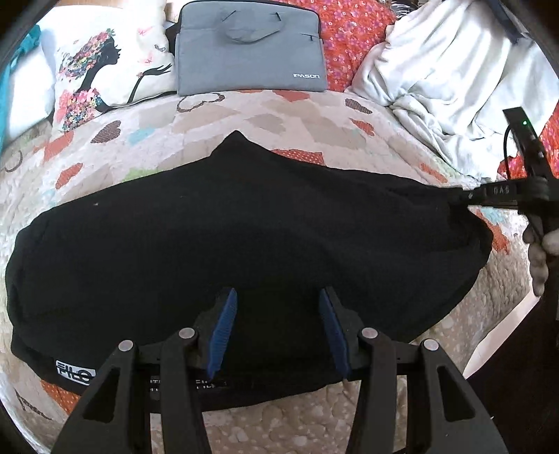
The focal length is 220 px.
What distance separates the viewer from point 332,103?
0.418 m

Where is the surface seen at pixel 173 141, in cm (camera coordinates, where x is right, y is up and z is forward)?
(-14.7, 13.1, 25.5)

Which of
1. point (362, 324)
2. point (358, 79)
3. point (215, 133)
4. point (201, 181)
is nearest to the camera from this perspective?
point (362, 324)

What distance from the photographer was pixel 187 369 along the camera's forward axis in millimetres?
56

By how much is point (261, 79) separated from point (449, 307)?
54.4cm

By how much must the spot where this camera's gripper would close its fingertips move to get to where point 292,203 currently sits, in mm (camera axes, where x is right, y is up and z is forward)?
(12, 59, 35)

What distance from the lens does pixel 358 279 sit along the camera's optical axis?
0.132m

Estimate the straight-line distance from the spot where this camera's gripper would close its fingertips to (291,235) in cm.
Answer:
3.8

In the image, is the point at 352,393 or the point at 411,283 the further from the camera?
the point at 411,283

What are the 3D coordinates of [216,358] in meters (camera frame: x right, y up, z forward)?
(-0.023, -0.046, 0.069)

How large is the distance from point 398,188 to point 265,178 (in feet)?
0.476

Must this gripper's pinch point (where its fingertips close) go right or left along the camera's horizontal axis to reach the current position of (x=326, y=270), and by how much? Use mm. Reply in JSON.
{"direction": "right", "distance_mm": 31}

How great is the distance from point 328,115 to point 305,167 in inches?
9.51

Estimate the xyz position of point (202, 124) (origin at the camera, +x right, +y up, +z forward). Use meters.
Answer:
(-0.117, 0.171, 0.286)

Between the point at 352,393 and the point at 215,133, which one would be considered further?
the point at 215,133

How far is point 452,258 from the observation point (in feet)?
0.489

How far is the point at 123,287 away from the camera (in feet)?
0.350

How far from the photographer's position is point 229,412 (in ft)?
0.315

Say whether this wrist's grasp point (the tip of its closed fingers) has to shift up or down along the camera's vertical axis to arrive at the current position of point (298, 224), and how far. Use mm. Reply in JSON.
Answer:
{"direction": "up", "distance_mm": 42}

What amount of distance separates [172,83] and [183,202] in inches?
16.86

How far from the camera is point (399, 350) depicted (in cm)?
6.5

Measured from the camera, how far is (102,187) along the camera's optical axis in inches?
7.76

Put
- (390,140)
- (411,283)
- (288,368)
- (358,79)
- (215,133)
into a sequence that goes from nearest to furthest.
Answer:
(288,368), (411,283), (215,133), (390,140), (358,79)

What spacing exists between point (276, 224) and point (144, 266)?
93 millimetres

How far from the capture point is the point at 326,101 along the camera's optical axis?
42.0 cm

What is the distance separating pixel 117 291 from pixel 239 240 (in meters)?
0.089

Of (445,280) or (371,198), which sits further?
(371,198)
